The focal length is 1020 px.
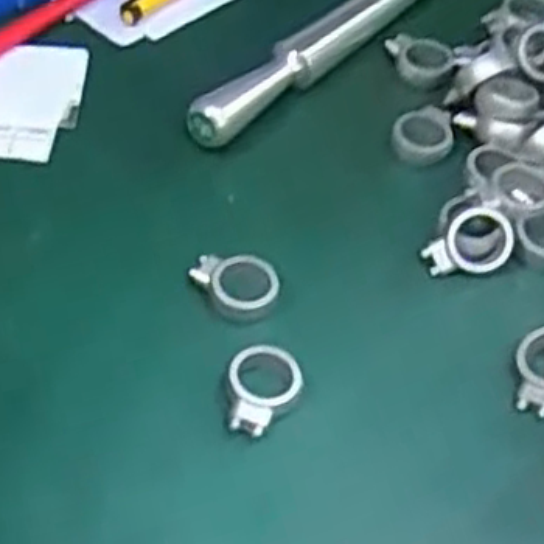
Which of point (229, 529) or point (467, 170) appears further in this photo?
point (467, 170)

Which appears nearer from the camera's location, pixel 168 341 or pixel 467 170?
pixel 168 341

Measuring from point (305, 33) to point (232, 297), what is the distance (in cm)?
14.9

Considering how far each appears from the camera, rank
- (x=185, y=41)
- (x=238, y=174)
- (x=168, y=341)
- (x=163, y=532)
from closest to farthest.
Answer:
(x=163, y=532), (x=168, y=341), (x=238, y=174), (x=185, y=41)

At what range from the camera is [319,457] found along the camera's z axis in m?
0.354

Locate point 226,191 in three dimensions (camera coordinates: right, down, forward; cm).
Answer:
(-2.0, -3.4, 42.5)

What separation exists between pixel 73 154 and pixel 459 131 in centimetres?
16.9

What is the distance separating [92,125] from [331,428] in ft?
0.587

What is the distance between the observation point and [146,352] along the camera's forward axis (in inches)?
14.64

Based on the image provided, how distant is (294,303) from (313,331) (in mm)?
13

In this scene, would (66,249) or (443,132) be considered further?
(443,132)

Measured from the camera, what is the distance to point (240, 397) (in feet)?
1.154

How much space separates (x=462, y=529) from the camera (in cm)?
34.3

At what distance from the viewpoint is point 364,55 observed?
1.589ft

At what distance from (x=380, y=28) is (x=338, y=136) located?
74 mm

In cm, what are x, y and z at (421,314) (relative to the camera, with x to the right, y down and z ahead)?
(5.7, 1.6, 39.8)

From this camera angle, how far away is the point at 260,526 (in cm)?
33.3

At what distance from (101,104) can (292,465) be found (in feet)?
0.637

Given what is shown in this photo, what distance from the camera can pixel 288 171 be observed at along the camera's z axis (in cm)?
43.5

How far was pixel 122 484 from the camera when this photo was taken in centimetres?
33.7

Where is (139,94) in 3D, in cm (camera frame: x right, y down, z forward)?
(-6.1, -8.1, 46.0)

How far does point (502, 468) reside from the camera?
0.360 meters

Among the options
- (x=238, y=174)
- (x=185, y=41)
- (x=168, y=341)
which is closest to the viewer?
(x=168, y=341)
